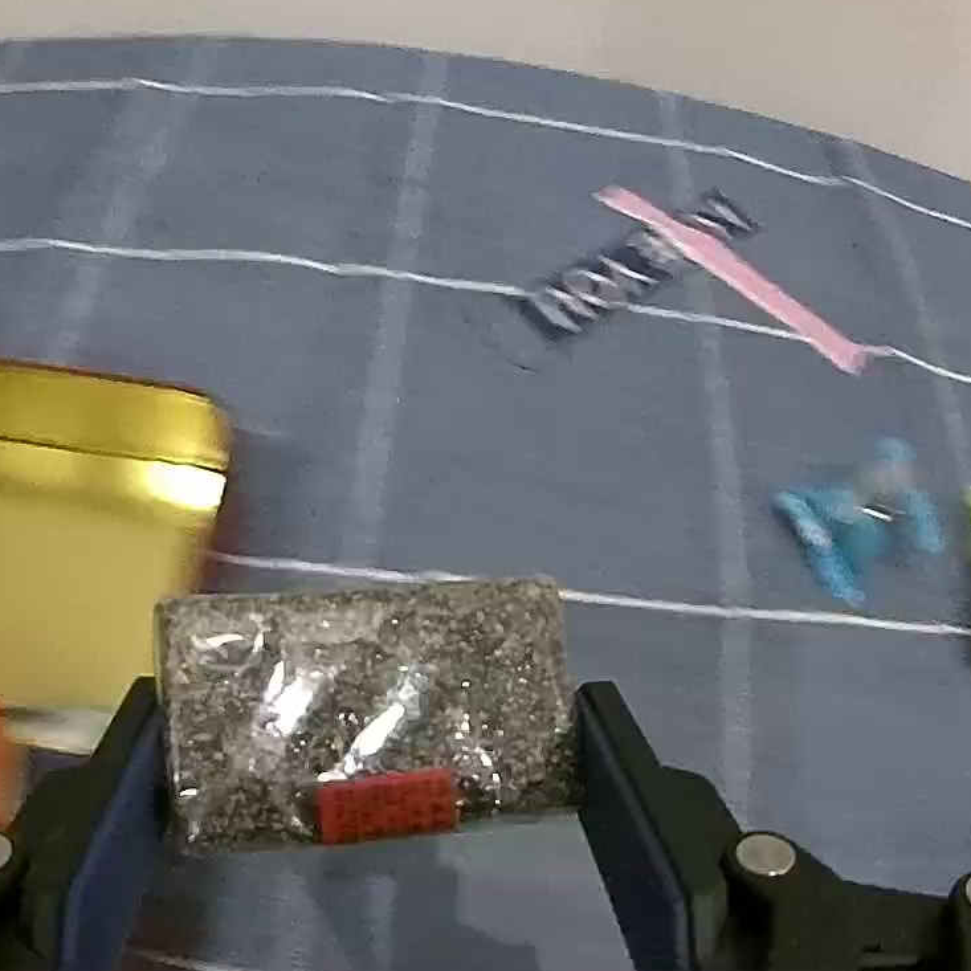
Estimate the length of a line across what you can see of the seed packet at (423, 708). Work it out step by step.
Real span ≈ 5.4 cm
Opposite edges: (169, 725), (571, 699)
Span in pixels = √((571 - 169)² + (725 - 699)²) = 403 px
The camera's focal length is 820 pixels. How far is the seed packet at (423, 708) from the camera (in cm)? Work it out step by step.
Distance = focal length × real span / span in pixels = 820 × 5.4 / 403 = 11.0 cm
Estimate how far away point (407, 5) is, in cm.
37.9
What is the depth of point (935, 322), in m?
0.315
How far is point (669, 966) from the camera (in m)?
0.065
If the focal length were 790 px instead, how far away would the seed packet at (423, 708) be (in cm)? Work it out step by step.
Distance = focal length × real span / span in pixels = 790 × 5.4 / 403 = 10.6 cm
